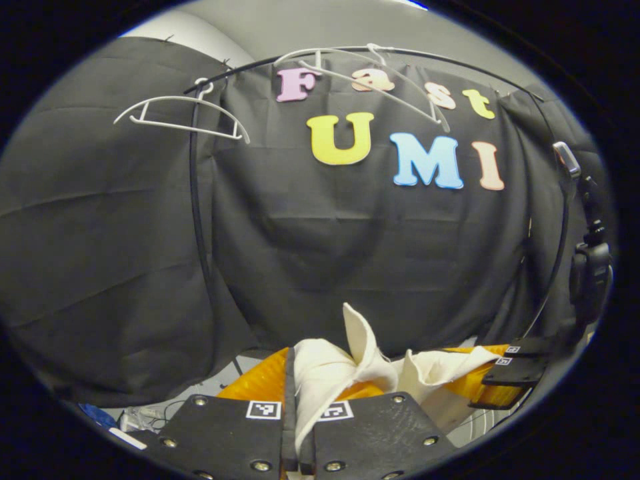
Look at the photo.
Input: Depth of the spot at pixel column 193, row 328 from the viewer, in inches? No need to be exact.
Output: 33 inches
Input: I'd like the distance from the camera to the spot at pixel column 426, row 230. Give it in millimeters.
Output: 860 millimeters
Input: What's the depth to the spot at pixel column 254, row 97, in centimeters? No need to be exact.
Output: 96 centimeters
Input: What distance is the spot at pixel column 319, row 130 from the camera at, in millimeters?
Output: 924 millimeters
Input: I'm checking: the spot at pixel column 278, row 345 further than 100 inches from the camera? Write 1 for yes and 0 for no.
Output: 0
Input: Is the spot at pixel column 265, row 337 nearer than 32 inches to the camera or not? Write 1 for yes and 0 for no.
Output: 0
